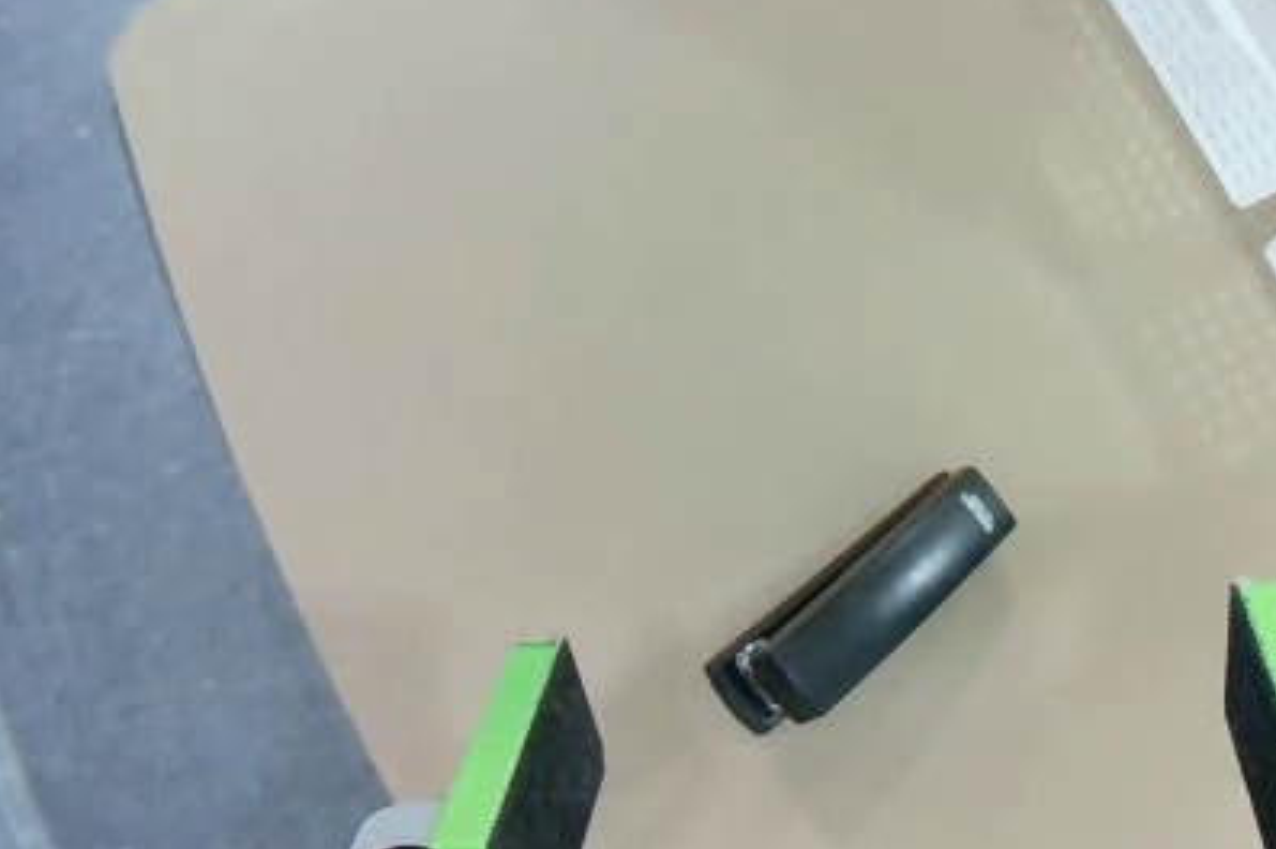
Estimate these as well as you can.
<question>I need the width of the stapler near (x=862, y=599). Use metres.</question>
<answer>It measures about 0.04 m.</answer>
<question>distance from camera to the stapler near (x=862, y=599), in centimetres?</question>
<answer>I'd say 38 cm.</answer>
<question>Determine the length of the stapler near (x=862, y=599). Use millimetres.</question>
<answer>About 122 mm.</answer>
